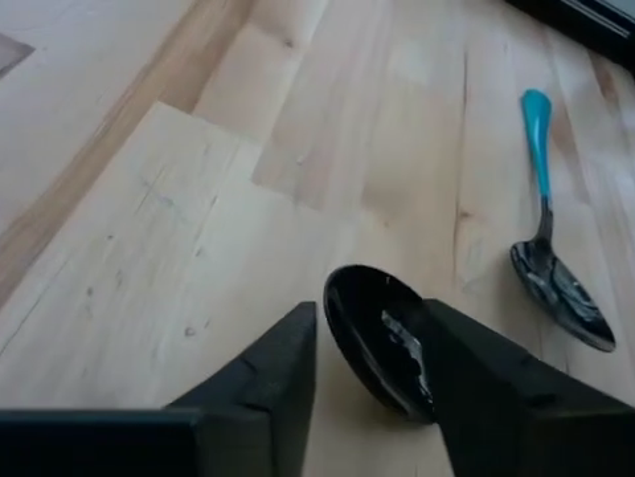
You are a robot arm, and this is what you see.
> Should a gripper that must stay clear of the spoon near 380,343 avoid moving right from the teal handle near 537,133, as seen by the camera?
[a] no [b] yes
a
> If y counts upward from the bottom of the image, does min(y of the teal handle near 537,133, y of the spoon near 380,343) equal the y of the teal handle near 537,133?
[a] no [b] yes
a
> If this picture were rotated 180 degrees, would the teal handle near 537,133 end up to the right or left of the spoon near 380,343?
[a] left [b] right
a
